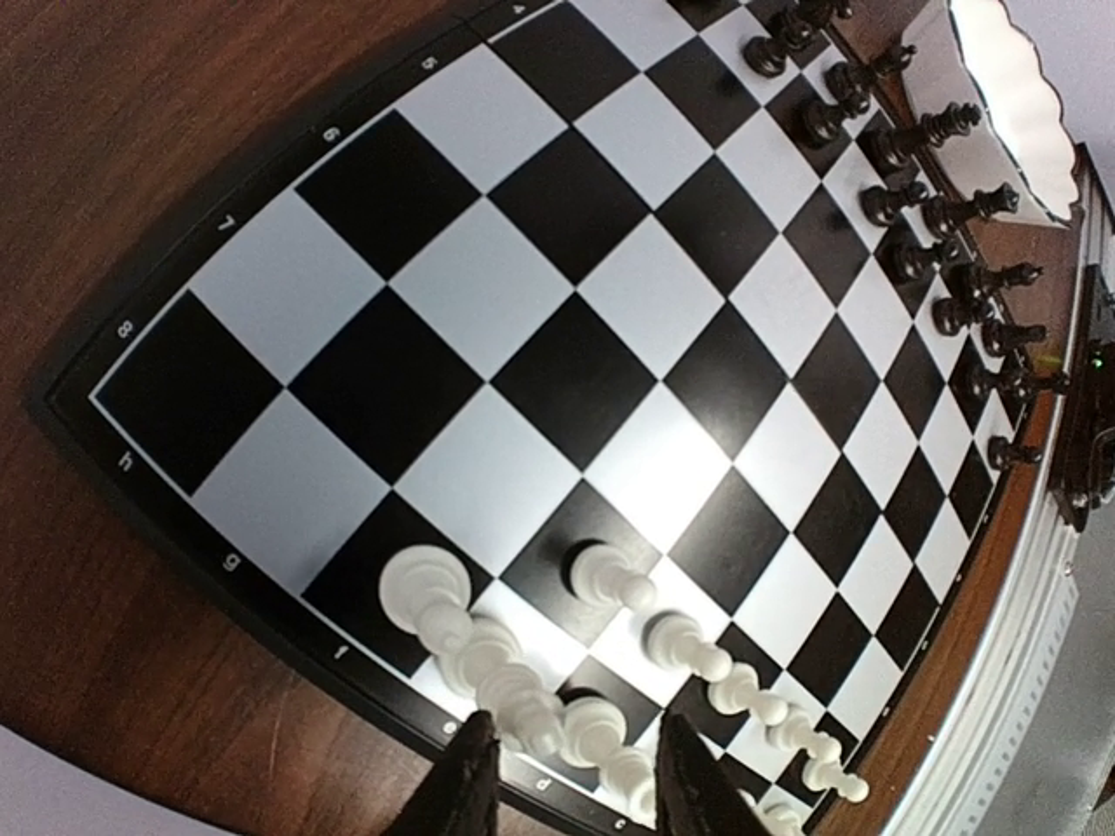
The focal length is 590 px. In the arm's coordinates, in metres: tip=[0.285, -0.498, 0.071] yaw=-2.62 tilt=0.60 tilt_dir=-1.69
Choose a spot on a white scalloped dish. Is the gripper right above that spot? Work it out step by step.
White scalloped dish: at (978, 56)
Going straight down, the gripper lands at: (551, 708)
Offset right in the picture ≈ 0.256 m
Offset up in the picture ≈ 0.273 m
Picture right, in the arm's axes = (cos(yaw), sin(yaw)) = (cos(-2.62), sin(-2.62)) = (-0.867, -0.498)
Picture up, in the arm's axes = (-sin(yaw), cos(yaw)) = (0.498, -0.867)
Move = offset right × picture right + offset up × picture up = 0.256 × (-0.867, -0.498) + 0.273 × (0.498, -0.867) = (-0.086, -0.364) m
Goal = tip + move = (0.285, -0.498) + (-0.086, -0.364) = (0.199, -0.862) m
Distance to move = √((-0.086)² + (-0.364)²) = 0.374 m
Lined up (within 0.02 m)? 0.374 ≥ 0.02, so no
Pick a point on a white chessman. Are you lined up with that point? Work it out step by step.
White chessman: at (675, 640)
Going straight down, the gripper lands at: (551, 708)
Offset right in the picture ≈ 0.041 m
Offset up in the picture ≈ 0.003 m
Picture right, in the arm's axes = (cos(yaw), sin(yaw)) = (cos(-2.62), sin(-2.62)) = (-0.867, -0.498)
Picture up, in the arm's axes = (-sin(yaw), cos(yaw)) = (0.498, -0.867)
Move = offset right × picture right + offset up × picture up = 0.041 × (-0.867, -0.498) + 0.003 × (0.498, -0.867) = (-0.034, -0.023) m
Goal = tip + move = (0.285, -0.498) + (-0.034, -0.023) = (0.251, -0.521) m
Distance to move = √((-0.034)² + (-0.023)²) = 0.041 m
Lined up (within 0.02 m)? 0.041 ≥ 0.02, so no
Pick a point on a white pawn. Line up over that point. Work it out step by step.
White pawn: at (424, 582)
Going straight down, the gripper lands at: (551, 708)
Offset right in the picture ≈ -0.021 m
Offset up in the picture ≈ 0.024 m
Picture right, in the arm's axes = (cos(yaw), sin(yaw)) = (cos(-2.62), sin(-2.62)) = (-0.867, -0.498)
Picture up, in the arm's axes = (-sin(yaw), cos(yaw)) = (0.498, -0.867)
Move = offset right × picture right + offset up × picture up = -0.021 × (-0.867, -0.498) + 0.024 × (0.498, -0.867) = (0.030, -0.010) m
Goal = tip + move = (0.285, -0.498) + (0.030, -0.010) = (0.315, -0.508) m
Distance to move = √(0.030² + (-0.010)²) = 0.032 m
Lined up already (within 0.02 m)? 0.032 ≥ 0.02, so no
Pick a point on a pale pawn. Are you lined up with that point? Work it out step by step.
Pale pawn: at (791, 735)
Going straight down, the gripper lands at: (551, 708)
Offset right in the picture ≈ 0.088 m
Offset up in the picture ≈ -0.038 m
Picture right, in the arm's axes = (cos(yaw), sin(yaw)) = (cos(-2.62), sin(-2.62)) = (-0.867, -0.498)
Picture up, in the arm's axes = (-sin(yaw), cos(yaw)) = (0.498, -0.867)
Move = offset right × picture right + offset up × picture up = 0.088 × (-0.867, -0.498) + (-0.038) × (0.498, -0.867) = (-0.095, -0.011) m
Goal = tip + move = (0.285, -0.498) + (-0.095, -0.011) = (0.190, -0.509) m
Distance to move = √((-0.095)² + (-0.011)²) = 0.096 m
Lined up (within 0.02 m)? 0.096 ≥ 0.02, so no
